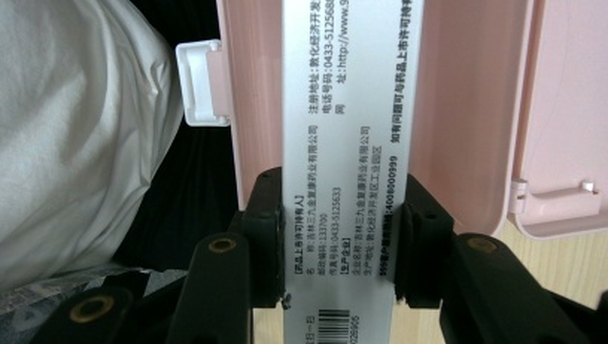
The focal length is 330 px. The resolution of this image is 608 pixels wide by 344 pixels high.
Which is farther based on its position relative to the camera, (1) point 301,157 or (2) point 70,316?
(1) point 301,157

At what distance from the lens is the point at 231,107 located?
16.6cm

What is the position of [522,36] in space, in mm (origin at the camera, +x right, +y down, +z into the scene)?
(114, -71, 168)

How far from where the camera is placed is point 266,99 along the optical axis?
0.681 ft

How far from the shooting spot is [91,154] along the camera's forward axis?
0.268m

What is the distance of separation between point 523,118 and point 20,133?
12.97 inches

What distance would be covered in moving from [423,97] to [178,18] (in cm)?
26.4

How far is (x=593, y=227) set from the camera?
0.218m

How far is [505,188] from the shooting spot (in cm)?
18.9

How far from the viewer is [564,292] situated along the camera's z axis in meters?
0.368

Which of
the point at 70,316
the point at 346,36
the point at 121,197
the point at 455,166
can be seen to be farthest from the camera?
the point at 121,197

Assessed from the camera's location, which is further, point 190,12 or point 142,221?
point 142,221

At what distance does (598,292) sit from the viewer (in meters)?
0.370

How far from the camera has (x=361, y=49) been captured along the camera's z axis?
7.4 cm

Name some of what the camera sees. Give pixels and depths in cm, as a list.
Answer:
- pink box wall [465,106]: 22.1 cm

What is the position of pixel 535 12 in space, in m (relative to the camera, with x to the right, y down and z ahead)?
(0.125, -0.086, 0.173)

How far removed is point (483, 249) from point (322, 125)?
45 mm
